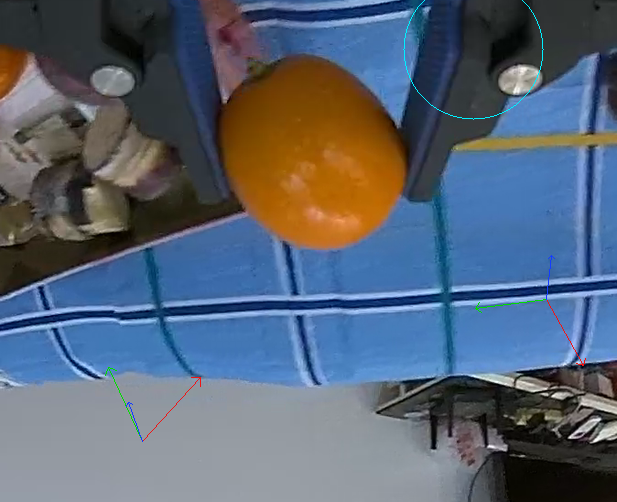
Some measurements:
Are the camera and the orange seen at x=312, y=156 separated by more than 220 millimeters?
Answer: nope
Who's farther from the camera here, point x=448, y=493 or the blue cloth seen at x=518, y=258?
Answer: point x=448, y=493
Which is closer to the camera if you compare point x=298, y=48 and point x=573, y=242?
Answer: point x=298, y=48
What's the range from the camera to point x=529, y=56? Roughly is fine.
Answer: 74 millimeters
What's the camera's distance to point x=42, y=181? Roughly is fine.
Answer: 245 millimeters
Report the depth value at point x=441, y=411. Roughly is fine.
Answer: 1432 millimeters
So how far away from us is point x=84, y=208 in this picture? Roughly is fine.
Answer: 242 millimeters
